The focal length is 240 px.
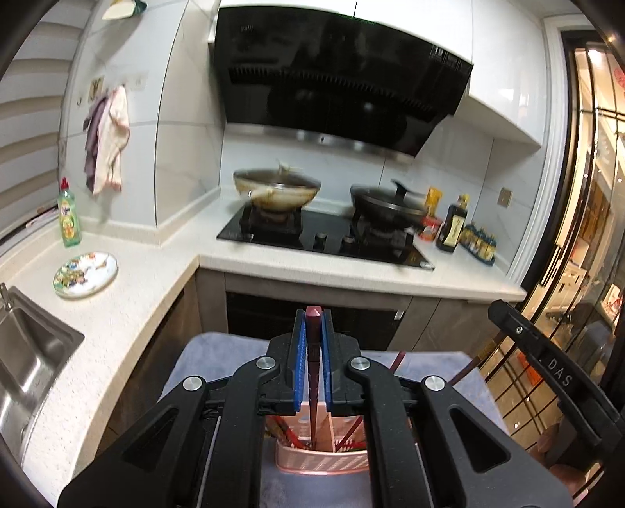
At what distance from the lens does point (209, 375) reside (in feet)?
1.240

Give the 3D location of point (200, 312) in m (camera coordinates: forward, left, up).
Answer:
(0.735, 0.381, -0.200)

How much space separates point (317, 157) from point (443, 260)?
28.75 inches

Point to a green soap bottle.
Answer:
(69, 219)

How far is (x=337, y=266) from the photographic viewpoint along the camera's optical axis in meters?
0.705

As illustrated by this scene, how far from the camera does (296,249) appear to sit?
2.481ft

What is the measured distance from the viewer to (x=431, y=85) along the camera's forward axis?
24.04 inches

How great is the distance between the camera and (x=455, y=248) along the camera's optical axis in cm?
107.7

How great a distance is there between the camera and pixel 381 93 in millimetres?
740

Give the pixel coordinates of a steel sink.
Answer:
(27, 352)

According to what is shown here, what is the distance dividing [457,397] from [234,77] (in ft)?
3.371

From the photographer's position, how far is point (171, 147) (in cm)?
57.6

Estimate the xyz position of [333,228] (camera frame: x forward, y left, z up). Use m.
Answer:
(0.971, -0.084, 0.104)

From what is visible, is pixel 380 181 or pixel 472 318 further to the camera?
pixel 380 181

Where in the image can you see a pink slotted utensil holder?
(320, 463)

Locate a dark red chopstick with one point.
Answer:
(313, 364)

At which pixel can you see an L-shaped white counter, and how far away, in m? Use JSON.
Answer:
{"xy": [129, 313], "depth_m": 0.367}

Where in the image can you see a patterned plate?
(85,274)

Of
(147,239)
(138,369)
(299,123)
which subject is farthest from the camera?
(299,123)

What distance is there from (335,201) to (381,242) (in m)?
0.384

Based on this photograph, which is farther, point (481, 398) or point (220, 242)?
point (220, 242)

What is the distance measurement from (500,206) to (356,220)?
0.830 metres

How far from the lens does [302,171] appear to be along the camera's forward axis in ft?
3.622
